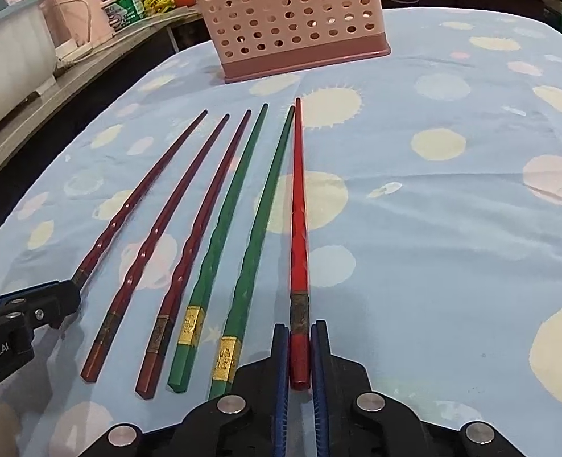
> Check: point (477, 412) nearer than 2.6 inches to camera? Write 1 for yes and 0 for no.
0
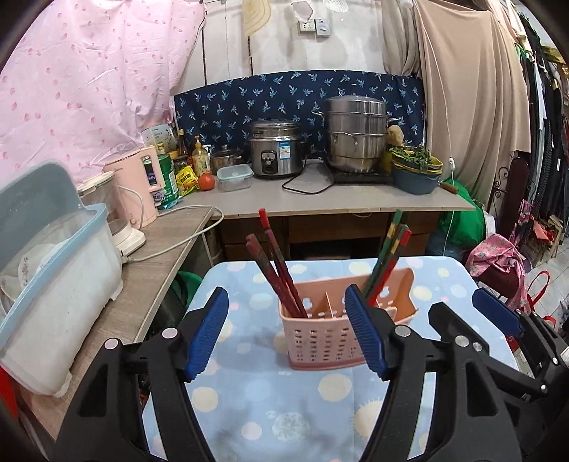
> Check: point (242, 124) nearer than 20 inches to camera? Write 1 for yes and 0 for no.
0
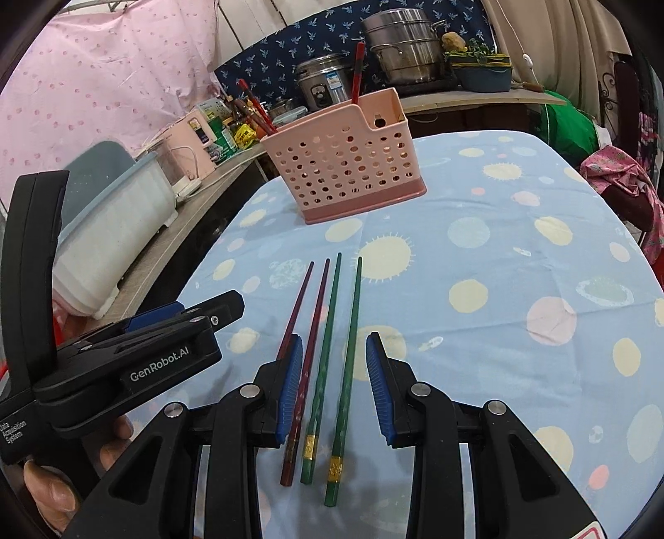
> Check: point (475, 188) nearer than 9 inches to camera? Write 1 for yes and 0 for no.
0
